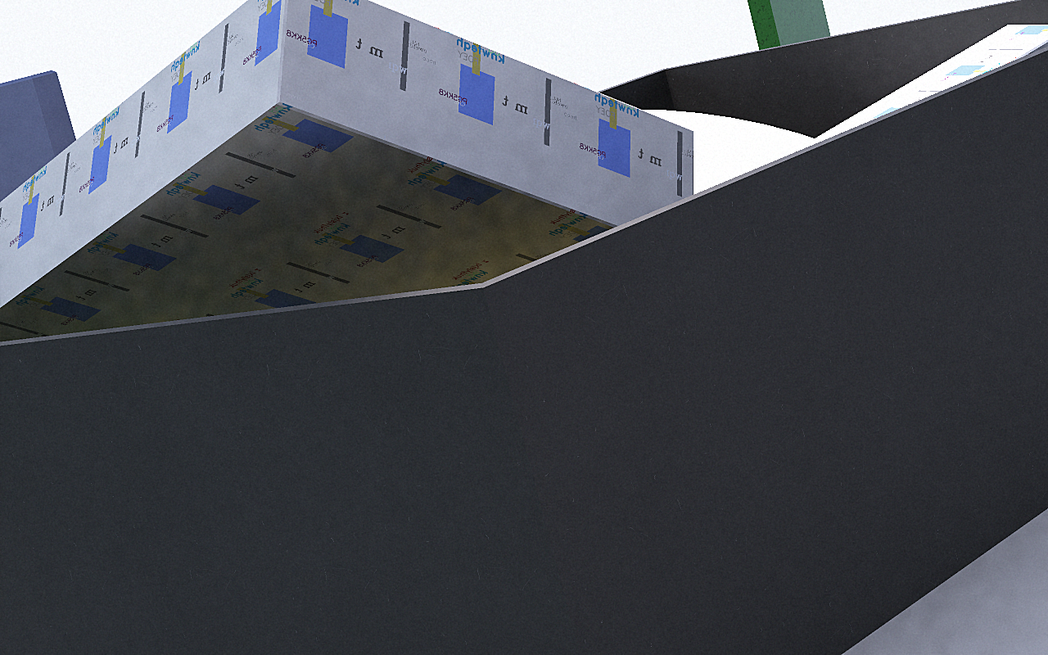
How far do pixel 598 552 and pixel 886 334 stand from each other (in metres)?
0.18

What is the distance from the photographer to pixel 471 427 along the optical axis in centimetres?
72.4

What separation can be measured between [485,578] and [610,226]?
19.1cm

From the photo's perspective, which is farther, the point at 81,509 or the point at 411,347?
the point at 81,509

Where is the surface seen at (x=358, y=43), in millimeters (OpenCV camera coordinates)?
(-59, -101, 835)

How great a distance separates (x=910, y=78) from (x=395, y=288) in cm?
45.0

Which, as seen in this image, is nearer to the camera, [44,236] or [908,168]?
[908,168]

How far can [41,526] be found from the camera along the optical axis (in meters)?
0.89

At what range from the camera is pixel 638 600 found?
74.4 centimetres

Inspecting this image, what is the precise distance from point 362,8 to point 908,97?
0.38m

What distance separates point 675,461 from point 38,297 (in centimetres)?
32.2

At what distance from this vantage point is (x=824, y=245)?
83.1cm

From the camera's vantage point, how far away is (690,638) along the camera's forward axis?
76.1cm

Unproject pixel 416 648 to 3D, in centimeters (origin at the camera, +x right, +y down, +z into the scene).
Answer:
(-3.5, 10.5, 77.2)

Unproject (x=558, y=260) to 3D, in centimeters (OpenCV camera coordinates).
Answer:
(1.1, -2.1, 72.8)

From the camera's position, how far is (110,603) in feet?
2.88

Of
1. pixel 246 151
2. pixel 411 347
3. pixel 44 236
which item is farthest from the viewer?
pixel 44 236

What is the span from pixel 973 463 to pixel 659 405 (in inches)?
7.24

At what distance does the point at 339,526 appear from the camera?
2.556 ft

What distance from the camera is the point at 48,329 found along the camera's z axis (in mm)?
989

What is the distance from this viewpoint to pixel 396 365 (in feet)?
2.42

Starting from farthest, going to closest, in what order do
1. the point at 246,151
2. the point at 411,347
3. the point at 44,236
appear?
1. the point at 44,236
2. the point at 246,151
3. the point at 411,347
